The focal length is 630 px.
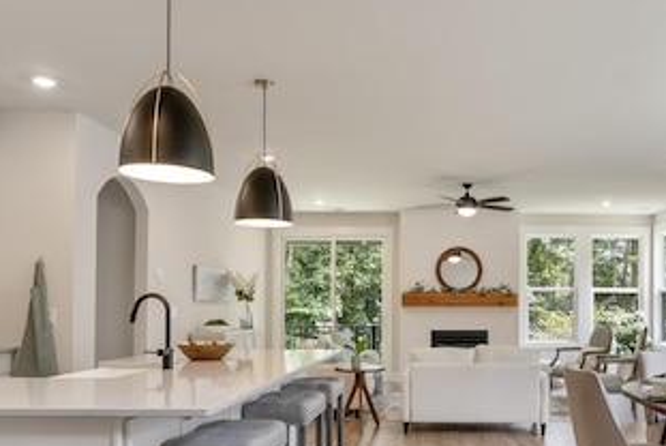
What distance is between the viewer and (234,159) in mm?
6131

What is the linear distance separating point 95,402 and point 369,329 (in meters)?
7.25

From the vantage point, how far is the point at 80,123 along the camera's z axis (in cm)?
505

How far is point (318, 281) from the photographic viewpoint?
369 inches

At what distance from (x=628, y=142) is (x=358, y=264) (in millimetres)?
4982

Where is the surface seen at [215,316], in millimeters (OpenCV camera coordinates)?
(-1283, 1092, 7371)

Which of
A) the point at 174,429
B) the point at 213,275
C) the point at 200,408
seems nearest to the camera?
the point at 200,408

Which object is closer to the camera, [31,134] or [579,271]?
[31,134]

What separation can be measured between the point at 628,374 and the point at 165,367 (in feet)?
17.7

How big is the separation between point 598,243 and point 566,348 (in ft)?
5.70

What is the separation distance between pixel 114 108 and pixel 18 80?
61cm

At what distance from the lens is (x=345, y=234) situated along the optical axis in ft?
30.6

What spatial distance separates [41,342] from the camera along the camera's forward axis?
4591mm

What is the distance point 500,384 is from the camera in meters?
5.33

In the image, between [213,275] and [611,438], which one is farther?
[213,275]

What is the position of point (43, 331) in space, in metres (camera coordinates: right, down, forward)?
(-1.92, 0.77, 4.62)

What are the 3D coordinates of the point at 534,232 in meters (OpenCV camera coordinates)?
(2.97, 0.15, 8.87)

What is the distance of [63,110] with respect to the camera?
498 centimetres

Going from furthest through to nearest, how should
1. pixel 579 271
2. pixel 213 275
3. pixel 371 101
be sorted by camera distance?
pixel 579 271, pixel 213 275, pixel 371 101

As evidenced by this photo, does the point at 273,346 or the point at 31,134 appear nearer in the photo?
the point at 31,134

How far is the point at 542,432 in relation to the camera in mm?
5218

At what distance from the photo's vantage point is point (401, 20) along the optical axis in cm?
308

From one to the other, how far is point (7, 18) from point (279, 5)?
1352 millimetres
